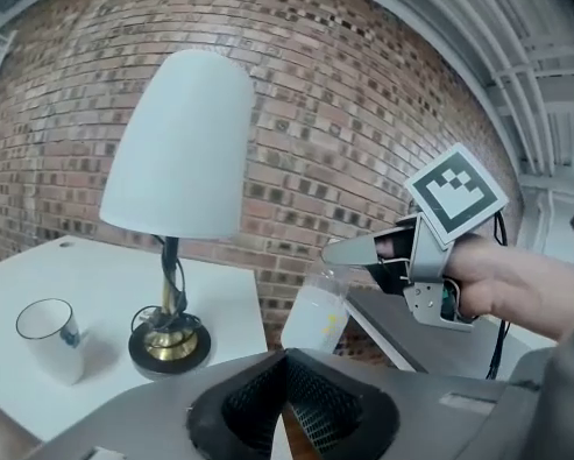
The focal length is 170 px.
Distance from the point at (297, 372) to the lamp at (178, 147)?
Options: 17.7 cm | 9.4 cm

17.7 cm

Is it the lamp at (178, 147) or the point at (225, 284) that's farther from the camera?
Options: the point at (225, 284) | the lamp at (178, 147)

the point at (225, 284)

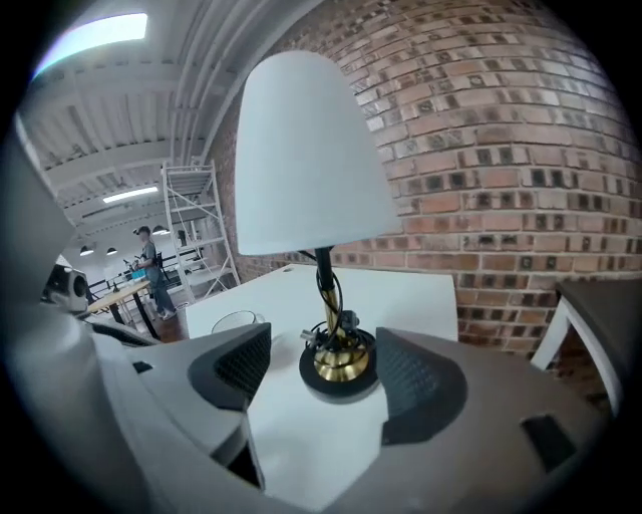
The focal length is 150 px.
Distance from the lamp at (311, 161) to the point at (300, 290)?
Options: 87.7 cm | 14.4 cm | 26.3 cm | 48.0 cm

48.0 cm

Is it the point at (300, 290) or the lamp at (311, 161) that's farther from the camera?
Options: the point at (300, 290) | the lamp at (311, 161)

the point at (300, 290)

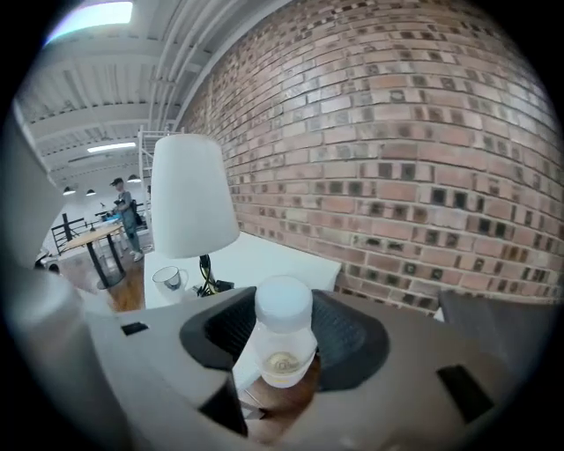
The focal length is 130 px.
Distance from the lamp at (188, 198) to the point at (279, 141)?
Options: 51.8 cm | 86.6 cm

51.8 cm

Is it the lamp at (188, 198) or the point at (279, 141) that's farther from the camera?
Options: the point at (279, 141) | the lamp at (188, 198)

the point at (279, 141)

